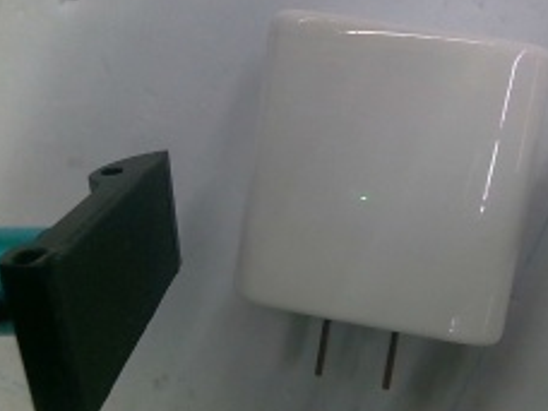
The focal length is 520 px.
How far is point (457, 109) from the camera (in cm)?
8.1
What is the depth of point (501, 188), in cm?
8.1
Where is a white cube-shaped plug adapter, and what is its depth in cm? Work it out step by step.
Location: (402, 106)
Endpoints: (370, 324), (414, 29)
Size in pixels = √((414 - 370)² + (324 - 29)²) = 298 px
Real size ≈ 4.8 cm
Distance = focal length · real size / size in pixels = 520 · 4.8 / 298 = 8.4 cm
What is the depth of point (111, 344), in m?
0.07
